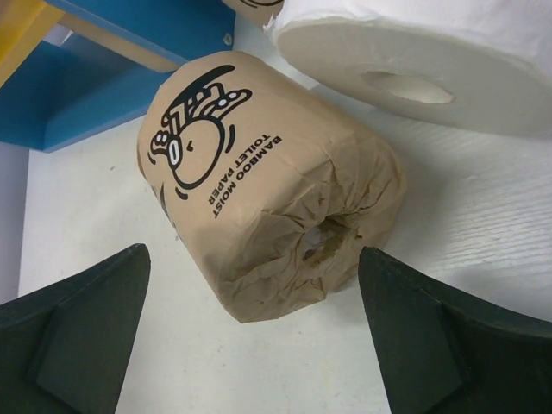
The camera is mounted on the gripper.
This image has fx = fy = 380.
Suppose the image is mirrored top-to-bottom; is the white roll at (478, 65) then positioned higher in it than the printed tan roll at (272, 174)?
no
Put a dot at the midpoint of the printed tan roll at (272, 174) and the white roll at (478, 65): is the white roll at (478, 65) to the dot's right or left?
right
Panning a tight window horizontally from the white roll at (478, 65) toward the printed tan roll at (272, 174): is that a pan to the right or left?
left
